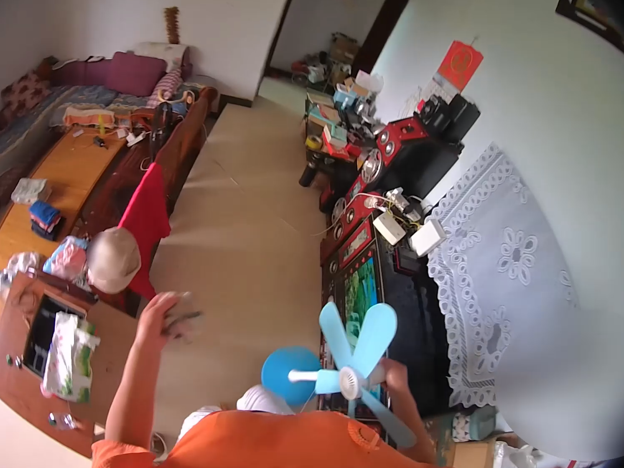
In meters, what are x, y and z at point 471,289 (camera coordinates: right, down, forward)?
(0.661, 0.223, 0.887)

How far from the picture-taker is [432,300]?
1058 mm

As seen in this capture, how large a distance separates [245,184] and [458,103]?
1514mm

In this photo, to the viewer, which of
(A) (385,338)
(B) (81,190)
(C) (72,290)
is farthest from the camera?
(B) (81,190)

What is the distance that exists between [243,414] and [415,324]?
106.4cm

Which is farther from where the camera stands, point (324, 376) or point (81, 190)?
point (81, 190)

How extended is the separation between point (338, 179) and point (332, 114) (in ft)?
2.173

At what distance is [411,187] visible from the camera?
145.2 cm

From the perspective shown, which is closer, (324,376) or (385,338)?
(385,338)

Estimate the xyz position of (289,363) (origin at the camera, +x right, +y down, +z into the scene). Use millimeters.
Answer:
(-89, 560, 1011)

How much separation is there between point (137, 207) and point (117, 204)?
735mm

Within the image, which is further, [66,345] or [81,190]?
[81,190]

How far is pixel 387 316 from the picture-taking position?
0.412m

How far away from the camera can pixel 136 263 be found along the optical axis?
705mm

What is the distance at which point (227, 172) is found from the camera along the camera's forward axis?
1819mm

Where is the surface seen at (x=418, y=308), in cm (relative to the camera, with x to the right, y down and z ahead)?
(50.5, 34.4, 110.0)

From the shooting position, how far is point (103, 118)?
55.49 inches

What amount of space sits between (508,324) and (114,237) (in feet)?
4.445

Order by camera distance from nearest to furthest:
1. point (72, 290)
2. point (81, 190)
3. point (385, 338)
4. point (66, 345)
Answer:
point (385, 338) → point (66, 345) → point (72, 290) → point (81, 190)

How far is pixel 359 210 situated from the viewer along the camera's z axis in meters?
1.386

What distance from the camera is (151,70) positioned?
152.7 cm

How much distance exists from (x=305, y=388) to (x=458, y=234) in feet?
3.159

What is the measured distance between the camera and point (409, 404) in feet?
1.414
